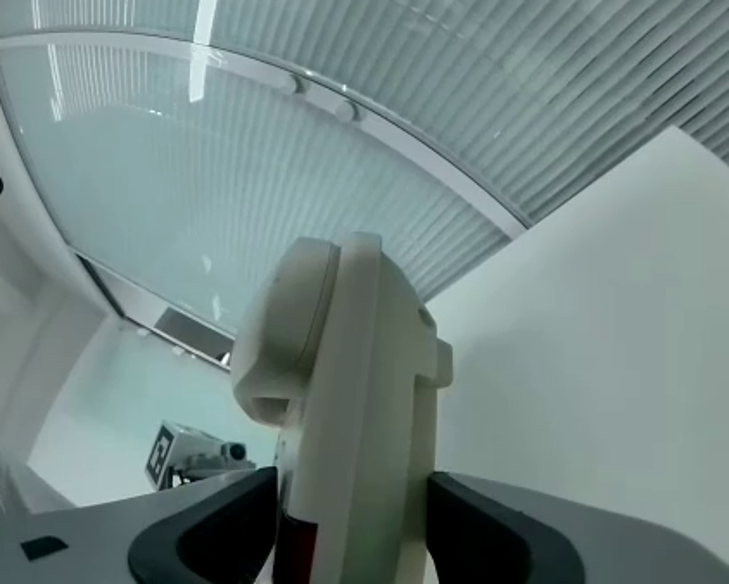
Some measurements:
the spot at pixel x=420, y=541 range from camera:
7.5 centimeters
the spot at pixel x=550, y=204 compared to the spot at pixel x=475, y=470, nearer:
the spot at pixel x=475, y=470
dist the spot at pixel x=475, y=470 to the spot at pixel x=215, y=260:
82.4 centimeters
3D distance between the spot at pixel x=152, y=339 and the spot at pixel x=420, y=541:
227.7 centimeters
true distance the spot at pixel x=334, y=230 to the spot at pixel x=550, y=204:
41.5 centimeters
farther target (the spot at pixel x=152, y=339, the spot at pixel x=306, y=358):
the spot at pixel x=152, y=339
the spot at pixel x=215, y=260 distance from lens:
73.6 centimeters
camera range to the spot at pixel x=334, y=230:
57.0 centimeters
